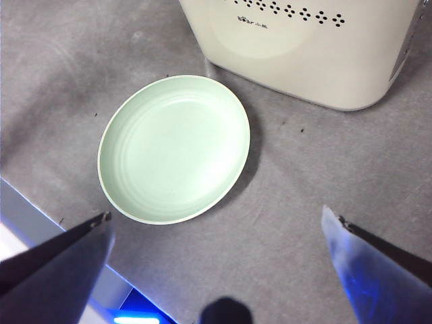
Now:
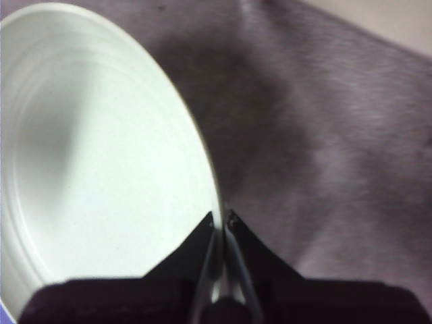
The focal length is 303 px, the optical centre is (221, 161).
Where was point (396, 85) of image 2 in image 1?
[269, 104]
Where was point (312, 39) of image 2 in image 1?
[235, 87]
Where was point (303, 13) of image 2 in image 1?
[232, 77]
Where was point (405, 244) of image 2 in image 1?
[274, 163]
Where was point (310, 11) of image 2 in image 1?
[235, 76]
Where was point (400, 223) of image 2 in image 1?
[272, 155]
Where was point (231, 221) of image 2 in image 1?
on the gripper
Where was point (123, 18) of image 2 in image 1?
[145, 79]
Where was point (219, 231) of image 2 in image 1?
on the gripper
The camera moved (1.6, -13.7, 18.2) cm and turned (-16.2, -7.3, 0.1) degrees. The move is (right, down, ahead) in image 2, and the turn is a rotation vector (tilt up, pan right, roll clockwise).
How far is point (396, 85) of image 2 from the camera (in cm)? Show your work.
Match in image 1: (269, 104)
Lens distortion: small
Without the rotation = (269, 104) rotated by (16.2, 7.3, -0.1) degrees = (317, 4)
Parallax in y = 4 − 85 = -81 px
Pixels from centre = 4 − 161 = -157 px
Depth = (focal length × move down − pixels from centre × move ahead) ÷ parallax = (303 × (-13.7) − (-157) × 18.2) ÷ (-81) = (-4151.1 − (-2857.4)) ÷ (-81) = -1293.7 ÷ (-81) = 16.0 cm
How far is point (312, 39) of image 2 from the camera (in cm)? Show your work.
Match in image 1: (235, 87)
Lens distortion: small
Without the rotation = (235, 87) rotated by (16.2, 7.3, -0.1) degrees = (278, -16)
Parallax in y = -16 − 39 = -55 px
Pixels from centre = -16 − 161 = -177 px
Depth = (focal length × move down − pixels from centre × move ahead) ÷ parallax = (303 × (-13.7) − (-177) × 18.2) ÷ (-55) = (-4151.1 − (-3221.4)) ÷ (-55) = -929.7 ÷ (-55) = 16.9 cm
